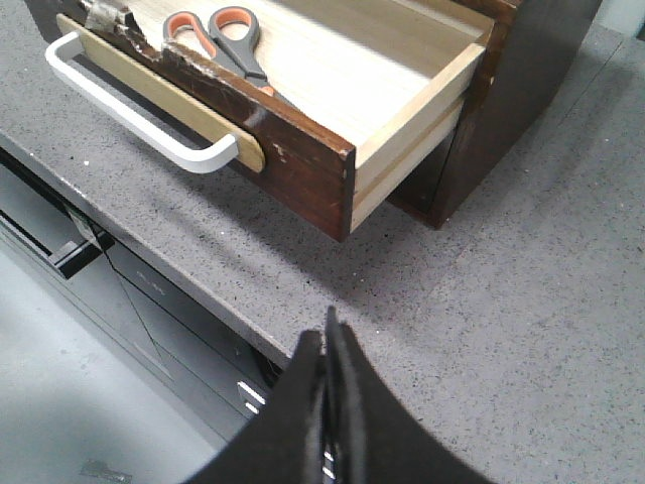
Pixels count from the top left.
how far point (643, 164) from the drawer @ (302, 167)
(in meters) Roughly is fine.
~0.42 m.

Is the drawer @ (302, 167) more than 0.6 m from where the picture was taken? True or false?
False.

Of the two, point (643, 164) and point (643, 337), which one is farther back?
Point (643, 164).

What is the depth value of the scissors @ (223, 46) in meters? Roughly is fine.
~0.38 m.

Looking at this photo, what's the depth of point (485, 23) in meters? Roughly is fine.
~0.30 m.

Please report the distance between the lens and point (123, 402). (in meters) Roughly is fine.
~1.17 m.

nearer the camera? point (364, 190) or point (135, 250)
Point (364, 190).

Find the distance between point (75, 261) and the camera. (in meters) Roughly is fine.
~0.69 m.

